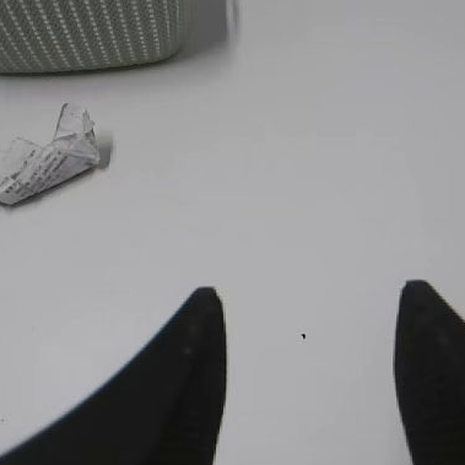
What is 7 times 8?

Seven times eight is 56.

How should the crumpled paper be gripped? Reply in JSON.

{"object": "crumpled paper", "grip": "pinch gently across a raised fold", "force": "light", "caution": "it may tear or flatten if squeezed hard"}

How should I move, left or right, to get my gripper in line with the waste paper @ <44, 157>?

left

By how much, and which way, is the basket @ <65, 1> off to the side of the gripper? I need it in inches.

6.7 left

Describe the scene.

A crumpled piece of printed paper lies on a plain, pale surface at the left. Part of a woven-looking, grey-green container shows at the top left, and two dark gripper fingers reach in from the bottom.

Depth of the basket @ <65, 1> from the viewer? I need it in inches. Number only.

17.1

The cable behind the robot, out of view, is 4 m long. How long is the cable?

The cable is 4 m long.

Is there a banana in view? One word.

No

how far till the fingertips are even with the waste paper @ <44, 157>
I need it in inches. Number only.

11.7

